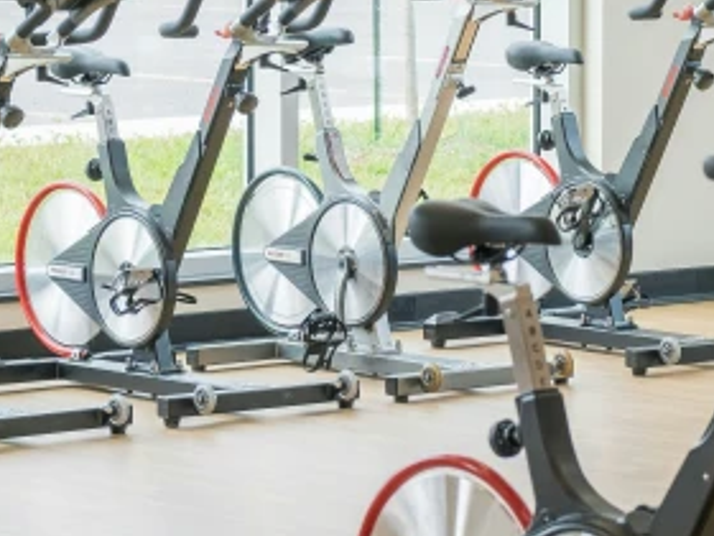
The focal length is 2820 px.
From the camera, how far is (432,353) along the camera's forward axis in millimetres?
9137

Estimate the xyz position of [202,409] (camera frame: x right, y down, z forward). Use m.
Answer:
(-0.43, 0.40, 7.90)

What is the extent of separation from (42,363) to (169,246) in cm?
60

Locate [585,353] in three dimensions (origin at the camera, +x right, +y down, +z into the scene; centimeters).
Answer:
(75, 28, 925)

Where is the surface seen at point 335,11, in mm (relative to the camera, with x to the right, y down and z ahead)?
(-76, -908, 10003)

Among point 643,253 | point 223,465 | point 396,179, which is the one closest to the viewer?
point 223,465

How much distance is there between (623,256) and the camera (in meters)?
8.85

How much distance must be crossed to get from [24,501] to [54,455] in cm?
65

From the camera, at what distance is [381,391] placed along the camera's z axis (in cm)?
844

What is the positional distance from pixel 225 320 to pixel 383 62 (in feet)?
4.02

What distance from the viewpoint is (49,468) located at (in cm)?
719

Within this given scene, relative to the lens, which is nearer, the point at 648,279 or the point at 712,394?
the point at 712,394

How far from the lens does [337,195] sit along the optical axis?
8.30m

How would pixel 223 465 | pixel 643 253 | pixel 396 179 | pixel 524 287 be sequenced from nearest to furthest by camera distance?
pixel 524 287
pixel 223 465
pixel 396 179
pixel 643 253

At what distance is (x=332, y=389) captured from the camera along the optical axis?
8.09 metres

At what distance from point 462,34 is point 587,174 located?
0.61m

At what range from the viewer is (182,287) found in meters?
9.40

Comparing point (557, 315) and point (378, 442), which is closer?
point (378, 442)

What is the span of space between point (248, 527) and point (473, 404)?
1891 mm

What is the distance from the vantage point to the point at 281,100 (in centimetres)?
954

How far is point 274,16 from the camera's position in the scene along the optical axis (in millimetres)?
8398

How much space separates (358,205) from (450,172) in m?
2.02
